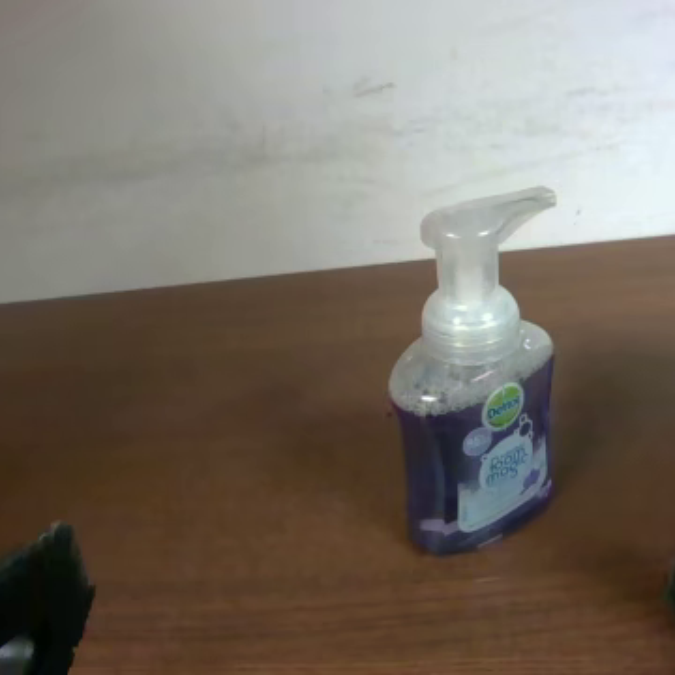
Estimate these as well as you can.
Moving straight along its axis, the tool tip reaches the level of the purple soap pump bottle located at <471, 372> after 6.0 inches.
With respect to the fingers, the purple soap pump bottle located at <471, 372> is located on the right.
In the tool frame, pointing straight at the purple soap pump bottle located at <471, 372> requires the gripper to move down.
